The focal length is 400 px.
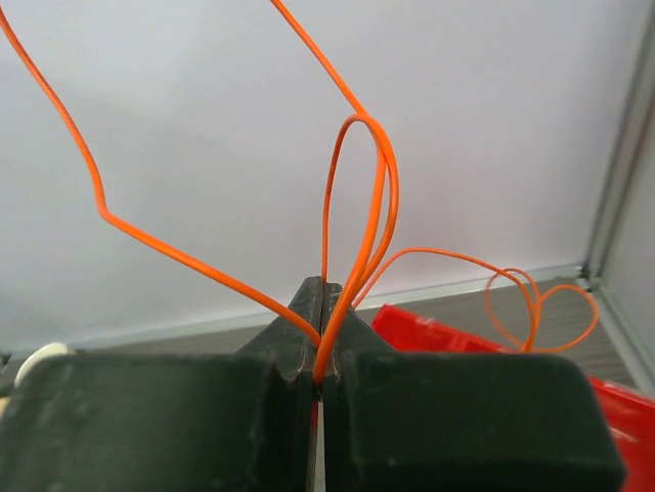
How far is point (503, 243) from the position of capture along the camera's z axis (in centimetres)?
62.9

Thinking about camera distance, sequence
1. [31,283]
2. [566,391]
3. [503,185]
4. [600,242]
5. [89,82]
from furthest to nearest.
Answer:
[31,283] → [600,242] → [503,185] → [89,82] → [566,391]

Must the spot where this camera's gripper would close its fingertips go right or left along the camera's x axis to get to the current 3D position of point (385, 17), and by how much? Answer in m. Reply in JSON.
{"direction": "right", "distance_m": 0.061}

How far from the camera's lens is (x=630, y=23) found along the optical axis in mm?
413

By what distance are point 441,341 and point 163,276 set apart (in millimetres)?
470

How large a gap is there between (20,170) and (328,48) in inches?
17.79

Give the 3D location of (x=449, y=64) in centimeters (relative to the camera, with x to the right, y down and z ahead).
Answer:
(13.5, -20.2, 44.4)

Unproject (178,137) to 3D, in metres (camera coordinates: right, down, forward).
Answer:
(-0.193, -0.138, 0.511)

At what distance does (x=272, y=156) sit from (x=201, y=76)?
0.127 metres

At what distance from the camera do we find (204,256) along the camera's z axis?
0.655 metres

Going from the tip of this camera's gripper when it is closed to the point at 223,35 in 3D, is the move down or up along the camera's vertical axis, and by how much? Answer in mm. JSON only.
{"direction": "up", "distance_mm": 243}

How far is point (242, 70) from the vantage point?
45.2cm

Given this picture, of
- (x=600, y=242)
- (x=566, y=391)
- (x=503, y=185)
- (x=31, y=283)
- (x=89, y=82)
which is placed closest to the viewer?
(x=566, y=391)

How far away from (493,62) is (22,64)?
1.742 ft

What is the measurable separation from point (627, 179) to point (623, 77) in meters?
0.135

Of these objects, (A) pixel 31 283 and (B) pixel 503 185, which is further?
(A) pixel 31 283

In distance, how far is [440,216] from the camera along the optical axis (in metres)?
0.593

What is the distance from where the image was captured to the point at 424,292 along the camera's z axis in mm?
688

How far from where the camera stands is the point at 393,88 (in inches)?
18.25

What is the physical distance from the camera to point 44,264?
0.675 metres

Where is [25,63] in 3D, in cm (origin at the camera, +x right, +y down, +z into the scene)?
(-33.9, -20.3, 44.3)

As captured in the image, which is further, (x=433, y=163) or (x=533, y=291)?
(x=533, y=291)

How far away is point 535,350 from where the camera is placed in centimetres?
56.2

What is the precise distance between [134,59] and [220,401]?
0.514 m

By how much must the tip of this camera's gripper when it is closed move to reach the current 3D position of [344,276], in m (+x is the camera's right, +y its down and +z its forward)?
(0.029, 0.034, 0.533)

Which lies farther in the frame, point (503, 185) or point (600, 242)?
point (600, 242)

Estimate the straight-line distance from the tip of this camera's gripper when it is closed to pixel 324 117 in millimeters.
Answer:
382
